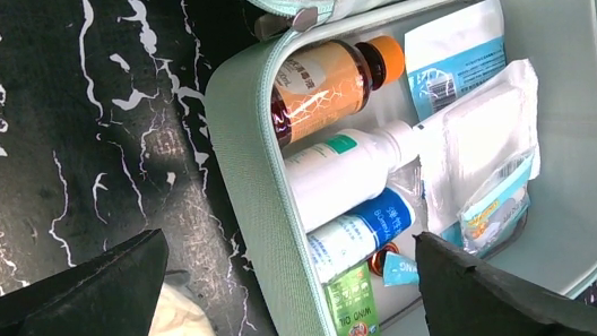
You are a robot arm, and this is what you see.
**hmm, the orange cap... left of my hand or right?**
right

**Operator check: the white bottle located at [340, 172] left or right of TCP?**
right

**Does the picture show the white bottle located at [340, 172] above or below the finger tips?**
above

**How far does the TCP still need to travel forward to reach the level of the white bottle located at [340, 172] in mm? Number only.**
80

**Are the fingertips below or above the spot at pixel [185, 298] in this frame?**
above

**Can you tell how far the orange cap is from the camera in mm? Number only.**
260

